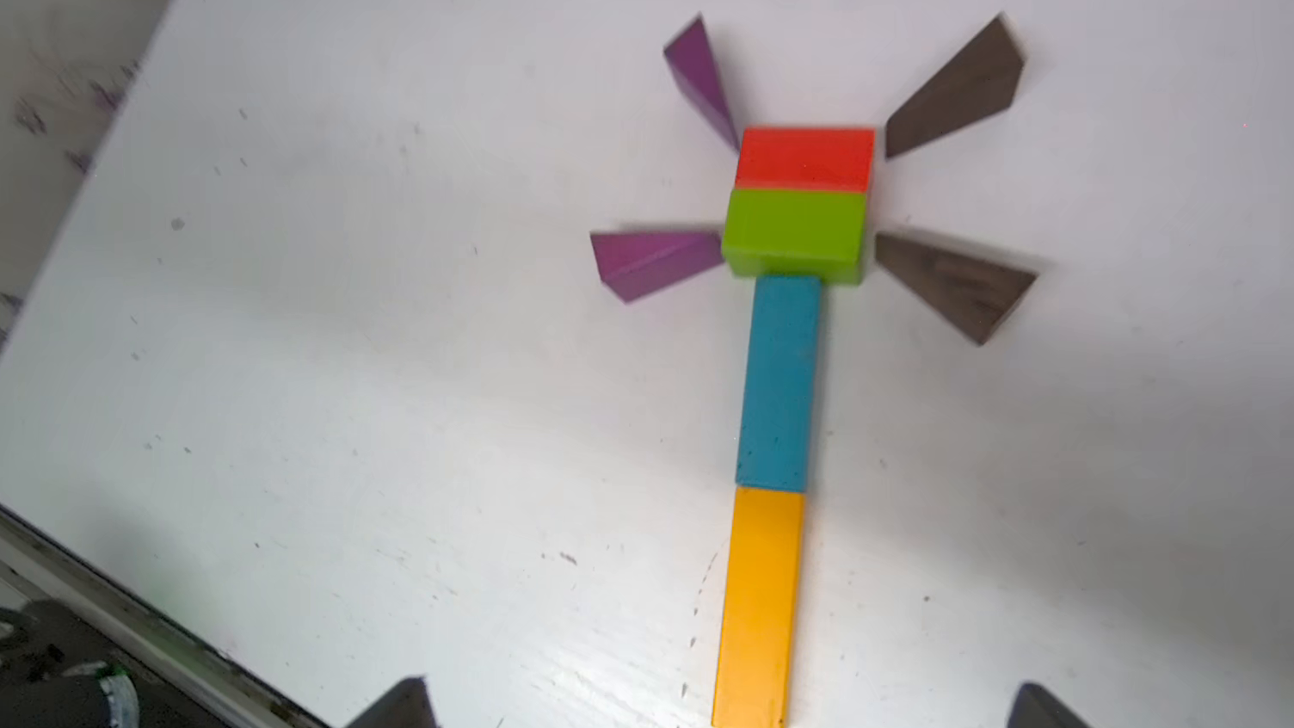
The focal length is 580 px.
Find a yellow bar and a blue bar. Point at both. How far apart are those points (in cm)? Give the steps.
Yellow bar: pixel (761, 584), depth ≈ 24.1 cm
Blue bar: pixel (773, 455), depth ≈ 25.0 cm
Gap in the image plane ≈ 4.9 cm
Depth gap = 25.0 − 24.1 = 0.9 cm
Distance = √(gap in the image plane² + depth gap²) = √(4.9² + 0.9²) = 5.0 cm
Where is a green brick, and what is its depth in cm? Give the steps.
Position in the image: (790, 232)
Opposite edges: (725, 229), (862, 239)
Apparent span = √((862 − 725)² + (239 − 229)²) = 137 px
Actual span ≈ 6.0 cm
Depth = focal length × actual span / apparent span = 580 × 6.0 / 137 = 25.4 cm
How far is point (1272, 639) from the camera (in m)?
0.203
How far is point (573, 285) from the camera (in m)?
0.310
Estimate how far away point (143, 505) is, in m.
0.359
